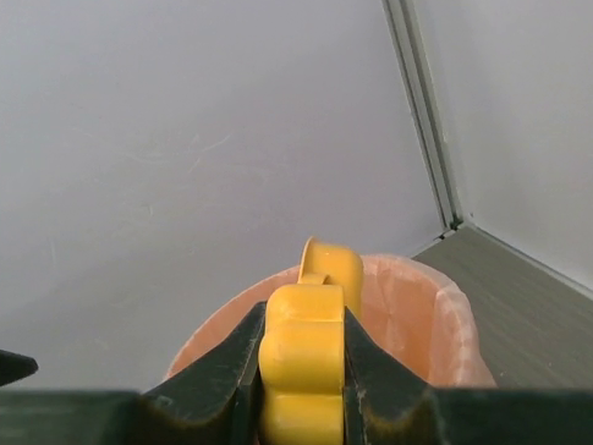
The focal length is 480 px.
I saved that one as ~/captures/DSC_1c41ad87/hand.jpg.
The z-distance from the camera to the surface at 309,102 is 27 inches.
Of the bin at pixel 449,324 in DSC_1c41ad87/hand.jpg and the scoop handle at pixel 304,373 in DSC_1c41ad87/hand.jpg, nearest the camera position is the scoop handle.
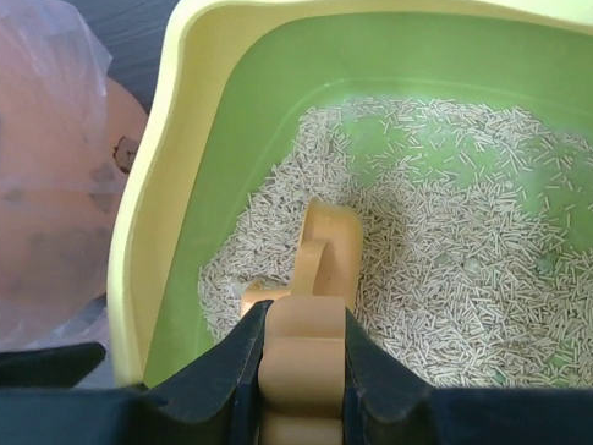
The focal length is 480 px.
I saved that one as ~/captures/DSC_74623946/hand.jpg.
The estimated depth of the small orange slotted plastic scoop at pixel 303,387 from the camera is 4 inches.
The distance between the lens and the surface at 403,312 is 11 inches.
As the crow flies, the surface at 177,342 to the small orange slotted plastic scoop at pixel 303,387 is 10 inches.
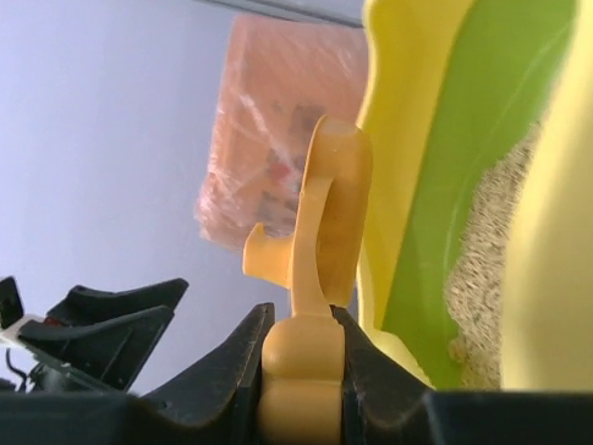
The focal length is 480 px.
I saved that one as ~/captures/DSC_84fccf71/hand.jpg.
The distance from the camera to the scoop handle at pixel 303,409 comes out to 4 inches.
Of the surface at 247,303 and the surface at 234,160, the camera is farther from the surface at 247,303.
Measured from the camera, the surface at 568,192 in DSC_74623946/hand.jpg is 10 inches away.
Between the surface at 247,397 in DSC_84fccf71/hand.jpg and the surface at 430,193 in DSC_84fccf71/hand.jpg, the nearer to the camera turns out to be the surface at 247,397 in DSC_84fccf71/hand.jpg.
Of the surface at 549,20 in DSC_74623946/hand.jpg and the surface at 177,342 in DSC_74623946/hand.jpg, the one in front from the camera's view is the surface at 549,20 in DSC_74623946/hand.jpg.
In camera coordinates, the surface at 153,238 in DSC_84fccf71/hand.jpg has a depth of 34 inches.
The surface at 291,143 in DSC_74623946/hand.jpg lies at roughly 14 inches from the camera.
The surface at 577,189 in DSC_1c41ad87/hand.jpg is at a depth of 21 inches.
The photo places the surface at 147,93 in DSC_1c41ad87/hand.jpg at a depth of 24 inches.
